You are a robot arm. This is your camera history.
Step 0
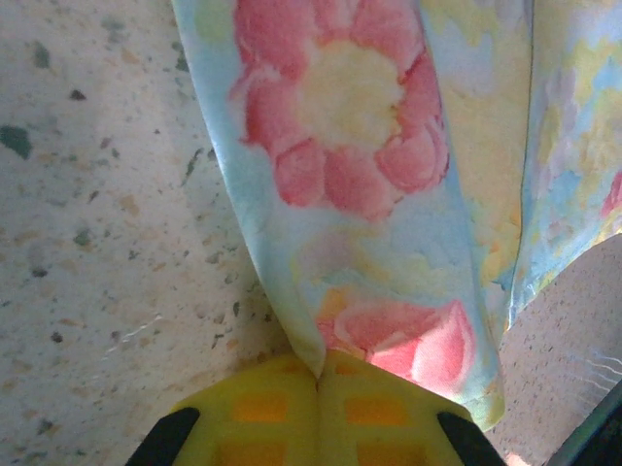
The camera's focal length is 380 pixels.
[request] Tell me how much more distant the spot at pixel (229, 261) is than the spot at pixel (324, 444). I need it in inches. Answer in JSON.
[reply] {"estimate_in": 0.8}
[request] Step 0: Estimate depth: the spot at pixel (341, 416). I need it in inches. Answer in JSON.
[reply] {"estimate_in": 2.4}
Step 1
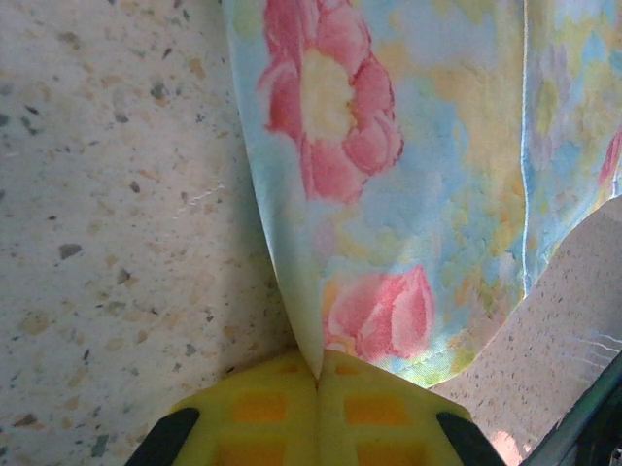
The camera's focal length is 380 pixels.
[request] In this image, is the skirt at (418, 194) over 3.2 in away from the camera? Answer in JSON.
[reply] {"estimate": true}
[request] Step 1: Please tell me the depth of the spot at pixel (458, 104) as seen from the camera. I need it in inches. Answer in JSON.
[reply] {"estimate_in": 4.7}
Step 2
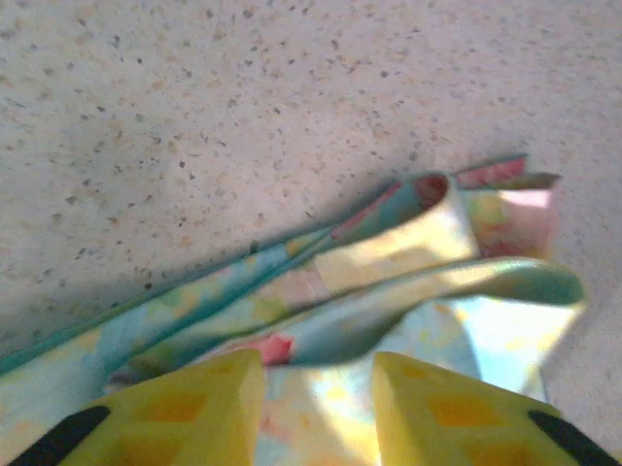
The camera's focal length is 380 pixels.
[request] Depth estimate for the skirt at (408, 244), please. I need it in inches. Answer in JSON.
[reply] {"estimate_in": 5.9}
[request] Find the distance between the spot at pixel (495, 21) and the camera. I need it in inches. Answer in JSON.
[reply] {"estimate_in": 7.1}
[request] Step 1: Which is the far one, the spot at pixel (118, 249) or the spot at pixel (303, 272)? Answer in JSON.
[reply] {"estimate": "spot at pixel (303, 272)"}
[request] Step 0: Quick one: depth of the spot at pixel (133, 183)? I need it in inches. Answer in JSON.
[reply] {"estimate_in": 2.4}
